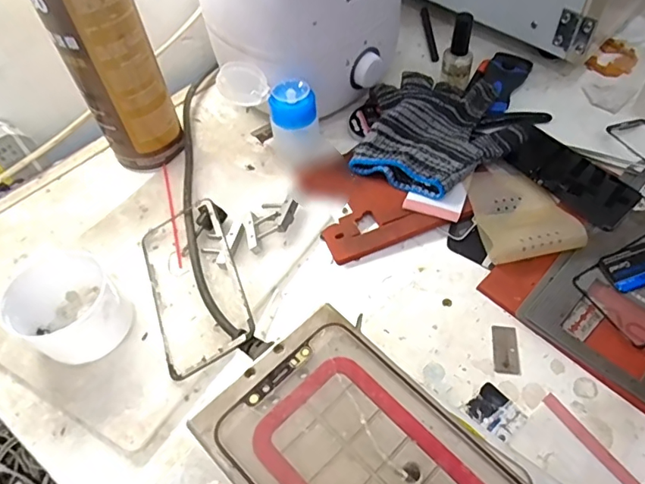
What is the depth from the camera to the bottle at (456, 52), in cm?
53.2
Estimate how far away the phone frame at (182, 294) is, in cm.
38.5
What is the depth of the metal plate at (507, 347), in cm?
37.9
